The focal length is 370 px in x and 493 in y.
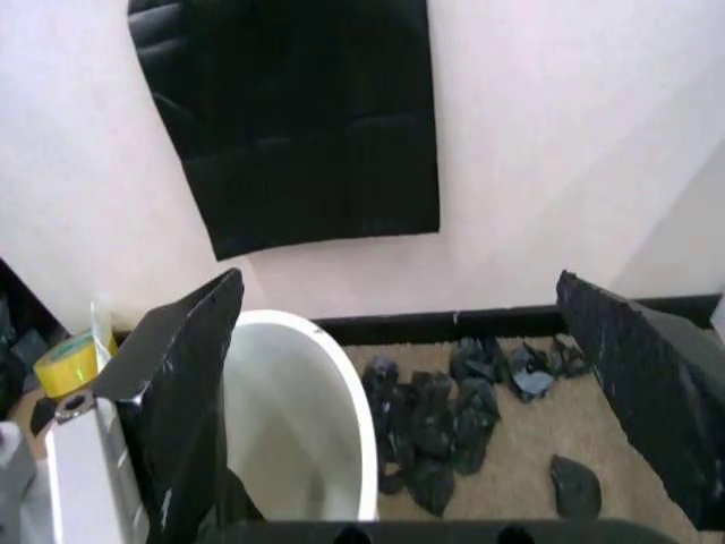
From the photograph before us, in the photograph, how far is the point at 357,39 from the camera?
355mm

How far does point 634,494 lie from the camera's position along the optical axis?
45.1cm

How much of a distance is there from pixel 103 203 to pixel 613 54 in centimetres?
66.5

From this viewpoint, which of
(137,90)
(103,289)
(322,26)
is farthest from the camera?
(103,289)

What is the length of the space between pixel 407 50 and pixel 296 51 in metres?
0.111

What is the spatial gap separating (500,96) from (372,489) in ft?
1.060

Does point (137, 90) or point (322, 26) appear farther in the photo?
point (137, 90)

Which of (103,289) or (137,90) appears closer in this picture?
(137,90)

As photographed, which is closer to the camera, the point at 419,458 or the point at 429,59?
the point at 429,59

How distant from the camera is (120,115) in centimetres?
46.3

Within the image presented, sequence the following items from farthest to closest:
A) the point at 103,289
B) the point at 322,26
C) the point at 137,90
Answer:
the point at 103,289
the point at 137,90
the point at 322,26

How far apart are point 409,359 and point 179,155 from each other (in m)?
0.411

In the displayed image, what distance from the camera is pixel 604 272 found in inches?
19.84

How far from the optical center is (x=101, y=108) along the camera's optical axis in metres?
0.461

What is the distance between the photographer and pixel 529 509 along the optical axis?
469mm

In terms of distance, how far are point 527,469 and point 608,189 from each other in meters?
0.289

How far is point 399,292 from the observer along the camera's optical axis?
0.579m

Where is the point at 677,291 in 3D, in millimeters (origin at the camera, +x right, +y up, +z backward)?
(452, -19, -511)

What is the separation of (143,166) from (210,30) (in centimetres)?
20.9

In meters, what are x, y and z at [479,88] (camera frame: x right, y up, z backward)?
(0.130, 0.148, -0.390)

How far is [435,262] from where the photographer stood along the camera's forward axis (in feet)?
1.756

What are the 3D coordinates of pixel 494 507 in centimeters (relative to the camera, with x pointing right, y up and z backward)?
(18.0, -23.0, -47.9)

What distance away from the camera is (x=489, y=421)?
1.753 ft
